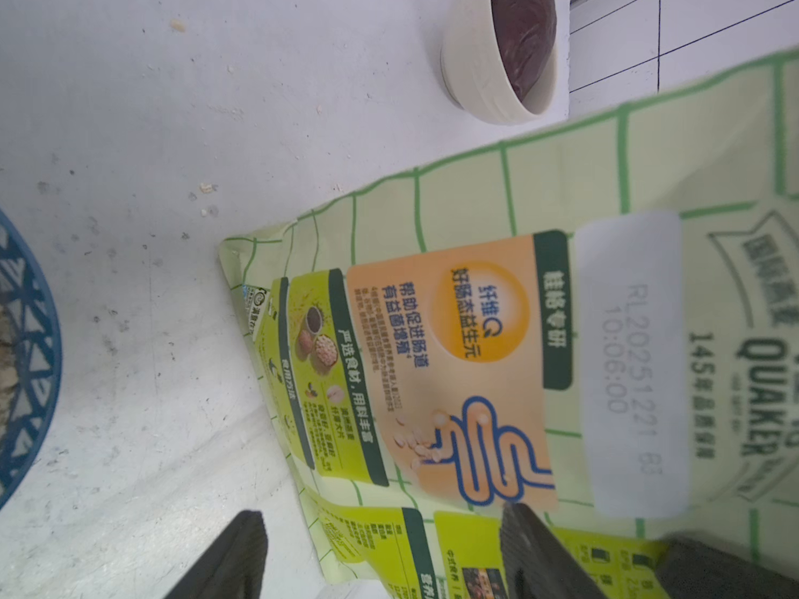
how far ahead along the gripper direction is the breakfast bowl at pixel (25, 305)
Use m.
0.026 metres
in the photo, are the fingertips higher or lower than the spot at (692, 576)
Higher
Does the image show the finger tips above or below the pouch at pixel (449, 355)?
Below
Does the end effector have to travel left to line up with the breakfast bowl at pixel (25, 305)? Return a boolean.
True
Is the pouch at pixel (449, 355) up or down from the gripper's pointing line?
Up
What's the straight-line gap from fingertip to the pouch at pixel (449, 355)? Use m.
0.046 metres
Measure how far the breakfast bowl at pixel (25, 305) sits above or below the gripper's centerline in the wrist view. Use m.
0.046 metres up
